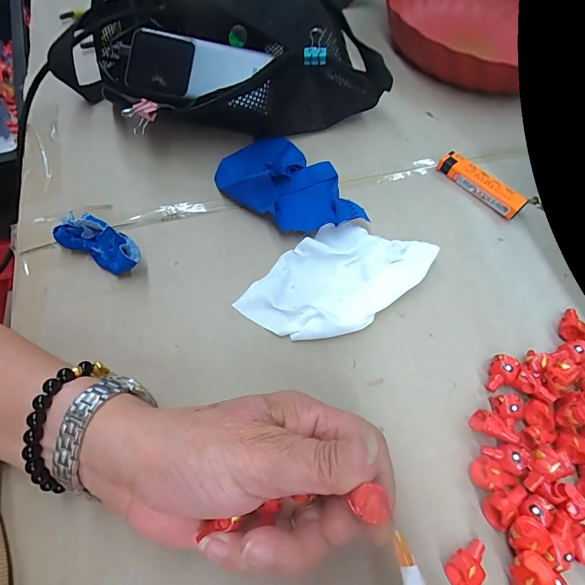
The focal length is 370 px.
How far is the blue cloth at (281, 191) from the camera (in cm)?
30.5
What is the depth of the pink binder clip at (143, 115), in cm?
30.0
